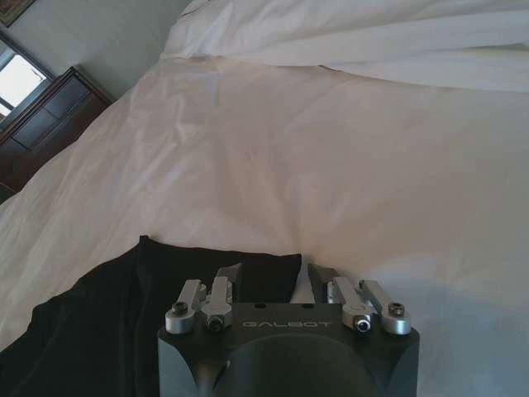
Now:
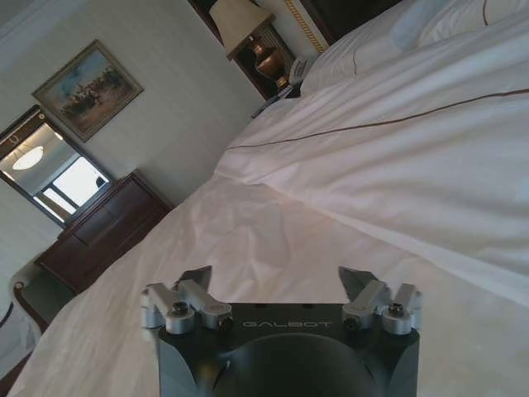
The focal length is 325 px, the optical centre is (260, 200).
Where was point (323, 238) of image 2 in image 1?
[254, 88]
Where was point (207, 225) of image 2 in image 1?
[139, 102]
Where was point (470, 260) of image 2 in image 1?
[403, 31]
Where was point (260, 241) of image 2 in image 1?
[190, 106]
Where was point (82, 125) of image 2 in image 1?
[1, 4]
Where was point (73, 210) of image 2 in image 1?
[8, 111]
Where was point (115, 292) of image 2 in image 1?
[46, 183]
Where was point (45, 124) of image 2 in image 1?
out of view
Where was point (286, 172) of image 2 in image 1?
[220, 21]
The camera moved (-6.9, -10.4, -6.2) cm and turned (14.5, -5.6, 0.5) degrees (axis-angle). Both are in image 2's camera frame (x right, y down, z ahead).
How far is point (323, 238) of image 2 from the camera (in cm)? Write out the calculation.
In image 1: (254, 88)
Lens distortion: small
Corrected for the turn = (254, 88) rotated by (-14.5, 5.6, -0.5) degrees = (285, 174)
Disparity in y = 174 - 238 = -64 px
Pixels from centre = 174 - 200 = -26 px
Depth = (focal length * move down - pixels from centre * move ahead) / disparity = (325 * (-10.4) - (-26) * (-6.2)) / (-64) = (-3380 - 161.2) / (-64) = -3541.2 / (-64) = 55.3 cm
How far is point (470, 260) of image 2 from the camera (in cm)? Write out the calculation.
In image 1: (403, 31)
Lens distortion: small
Corrected for the turn = (403, 31) rotated by (-14.5, 5.6, -0.5) degrees = (426, 119)
Disparity in y = 119 - 260 = -141 px
Pixels from centre = 119 - 200 = -81 px
Depth = (focal length * move down - pixels from centre * move ahead) / disparity = (325 * (-10.4) - (-81) * (-6.2)) / (-141) = (-3380 - 502.2) / (-141) = -3882.2 / (-141) = 27.5 cm
